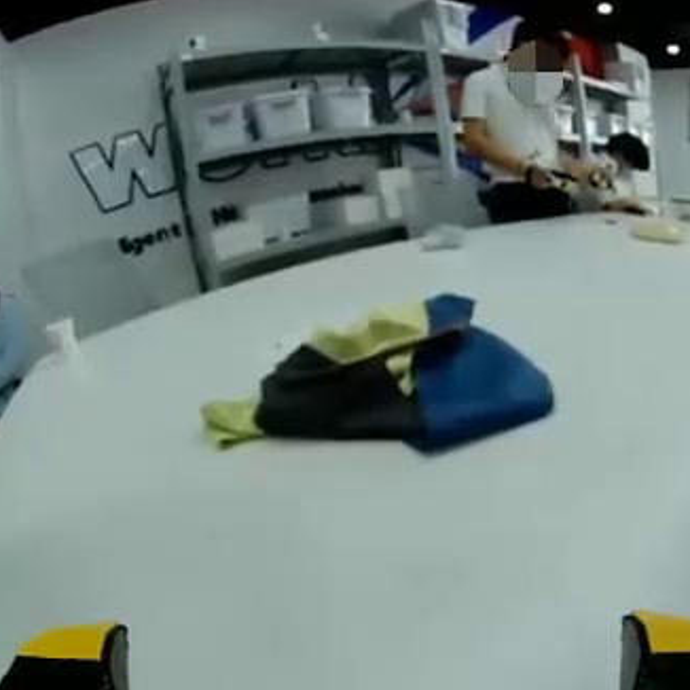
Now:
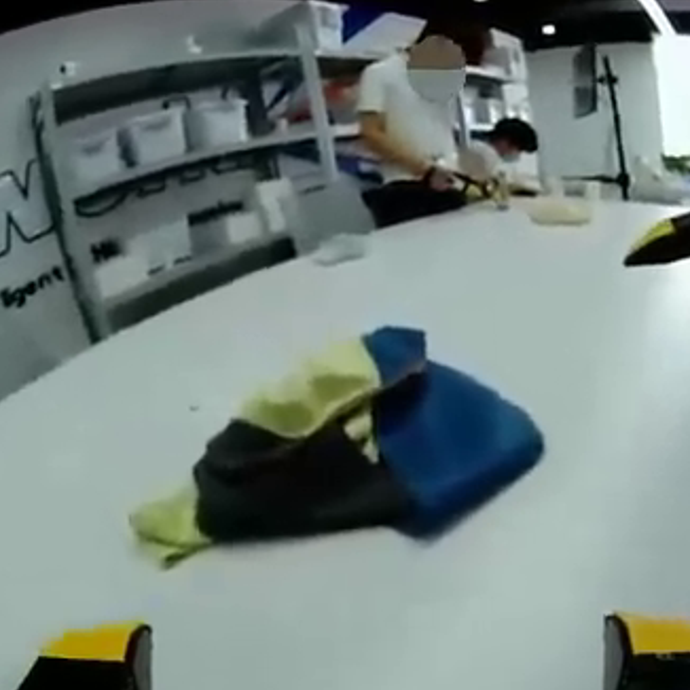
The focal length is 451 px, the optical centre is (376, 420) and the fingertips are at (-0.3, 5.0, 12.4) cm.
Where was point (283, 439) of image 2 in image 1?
[335, 363]
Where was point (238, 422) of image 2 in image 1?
[304, 346]
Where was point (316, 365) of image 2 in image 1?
[378, 312]
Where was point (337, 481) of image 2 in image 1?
[366, 398]
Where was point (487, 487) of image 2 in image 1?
[493, 426]
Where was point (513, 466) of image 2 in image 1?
[520, 414]
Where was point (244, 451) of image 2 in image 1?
[303, 369]
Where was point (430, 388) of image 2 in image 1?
[468, 345]
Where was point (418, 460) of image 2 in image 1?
[440, 396]
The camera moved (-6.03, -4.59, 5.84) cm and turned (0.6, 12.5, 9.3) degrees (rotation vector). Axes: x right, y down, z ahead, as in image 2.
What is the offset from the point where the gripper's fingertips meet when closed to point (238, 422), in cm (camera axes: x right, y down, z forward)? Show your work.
In image 1: (304, 346)
Lens distortion: small
With the camera's turn undone = (304, 346) rotated by (-0.6, -12.5, -9.3) degrees = (187, 368)
Parallax in y = 368 - 422 = -54 px
Pixels from centre = 368 - 420 = -52 px
Depth = (focal length × move down - pixels from centre × move ahead) / parallax = (451 × (-4.59) - (-52) × 5.84) / (-54) = (-2070.09 - (-303.68)) / (-54) = -1766.41 / (-54) = 32.7 cm
Right of the camera ≈ -10.4 cm
Down from the camera ≈ 0.1 cm
Offset = (right, down, depth) - fingertips = (-10.4, 0.1, 32.7) - (-0.3, 5.0, 12.4) = (-10.1, -4.9, 20.3) cm
Would the fingertips close on that exact spot? no
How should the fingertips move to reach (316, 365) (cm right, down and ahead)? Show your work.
In image 1: (378, 312)
Lens distortion: small
With the camera's turn undone = (378, 312) rotated by (-0.6, -12.5, -9.3) degrees = (261, 323)
Parallax in x = 261 - 316 = -55 px
Pixels from centre = 261 - 376 = -115 px
Depth = (focal length × move right - pixels from centre × move ahead) / parallax = (451 × (-6.03) - (-115) × 5.84) / (-55) = (-2719.53 - (-671.6)) / (-55) = -2047.93 / (-55) = 37.2 cm
Right of the camera = (x - centre x) × depth / focal length = (316 - 376) × 37.2 / 451 = -4.9 cm
Down from the camera = (y - centre y) × depth / focal length = (365 - 420) × 37.2 / 451 = -4.5 cm
Offset = (right, down, depth) - fingertips = (-4.9, -4.5, 37.2) - (-0.3, 5.0, 12.4) = (-4.6, -9.5, 24.8) cm
Would the fingertips close on that exact spot? no
